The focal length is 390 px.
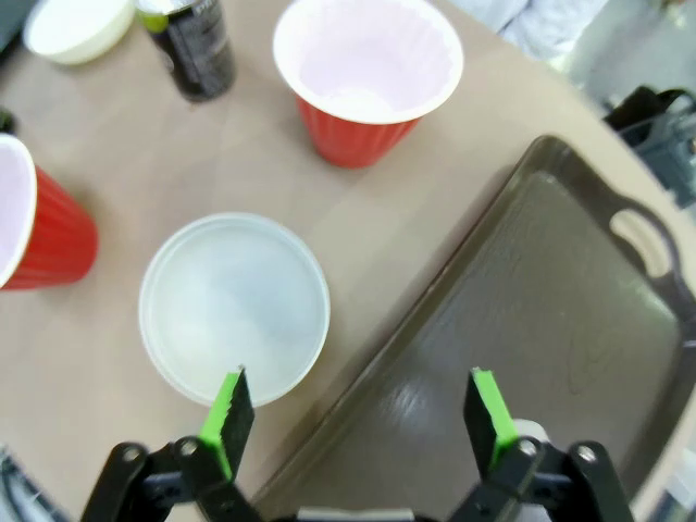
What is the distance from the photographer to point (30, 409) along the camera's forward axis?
0.791ft

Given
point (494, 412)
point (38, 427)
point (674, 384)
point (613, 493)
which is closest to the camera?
point (613, 493)

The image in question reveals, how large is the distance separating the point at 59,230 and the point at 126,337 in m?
0.10

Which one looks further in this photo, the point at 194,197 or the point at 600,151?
the point at 600,151

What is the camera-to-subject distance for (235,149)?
0.909 feet

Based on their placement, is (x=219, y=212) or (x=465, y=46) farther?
(x=465, y=46)

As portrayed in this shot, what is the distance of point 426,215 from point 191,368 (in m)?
0.20

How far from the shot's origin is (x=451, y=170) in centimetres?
28.6

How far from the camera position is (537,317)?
0.907 ft

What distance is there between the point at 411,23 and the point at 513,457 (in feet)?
0.69

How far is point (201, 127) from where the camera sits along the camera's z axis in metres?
0.28

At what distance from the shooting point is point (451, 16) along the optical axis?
307 mm

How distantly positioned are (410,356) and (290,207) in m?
0.13

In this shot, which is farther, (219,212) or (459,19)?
(459,19)

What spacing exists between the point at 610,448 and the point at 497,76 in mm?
345

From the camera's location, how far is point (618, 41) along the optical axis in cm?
111.9

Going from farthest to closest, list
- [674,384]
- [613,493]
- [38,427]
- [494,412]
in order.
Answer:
[674,384] > [38,427] > [494,412] > [613,493]

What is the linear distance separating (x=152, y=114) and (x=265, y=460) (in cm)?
28.1

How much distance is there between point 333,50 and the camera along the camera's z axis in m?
0.23

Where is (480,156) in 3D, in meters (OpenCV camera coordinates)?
(0.103, -0.089, 0.289)

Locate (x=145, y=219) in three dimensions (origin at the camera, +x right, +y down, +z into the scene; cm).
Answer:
(-15.2, -3.8, 26.7)

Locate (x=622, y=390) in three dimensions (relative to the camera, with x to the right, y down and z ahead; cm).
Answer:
(24.0, 10.7, 27.5)

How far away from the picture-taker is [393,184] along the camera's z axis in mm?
281
